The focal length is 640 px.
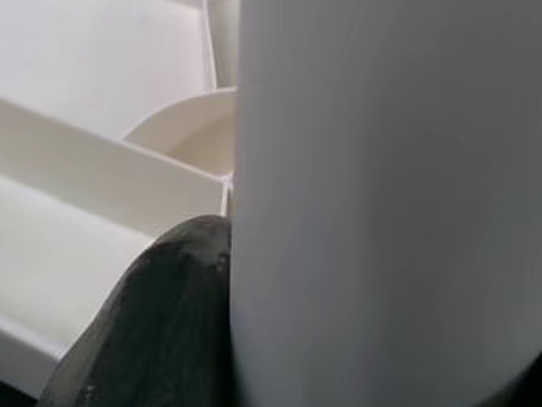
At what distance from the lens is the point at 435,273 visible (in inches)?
2.01

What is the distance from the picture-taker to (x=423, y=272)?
0.05 meters

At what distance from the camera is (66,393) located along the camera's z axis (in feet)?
0.20

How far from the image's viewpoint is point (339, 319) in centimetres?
5.5

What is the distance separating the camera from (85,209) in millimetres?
196

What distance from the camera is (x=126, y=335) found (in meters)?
0.06

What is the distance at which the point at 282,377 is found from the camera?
6.3 cm

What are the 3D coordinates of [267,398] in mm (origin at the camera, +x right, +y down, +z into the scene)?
(0, 20, 66)

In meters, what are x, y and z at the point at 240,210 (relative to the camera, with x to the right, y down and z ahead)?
(-0.003, 0.001, 0.060)

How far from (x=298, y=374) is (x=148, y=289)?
0.057 feet

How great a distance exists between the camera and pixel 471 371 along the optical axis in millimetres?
58

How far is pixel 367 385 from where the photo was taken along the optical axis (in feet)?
0.19

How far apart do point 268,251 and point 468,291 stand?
18 mm

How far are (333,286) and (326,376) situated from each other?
0.035 feet

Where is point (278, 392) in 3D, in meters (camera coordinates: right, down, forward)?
(0.001, 0.019, 0.064)
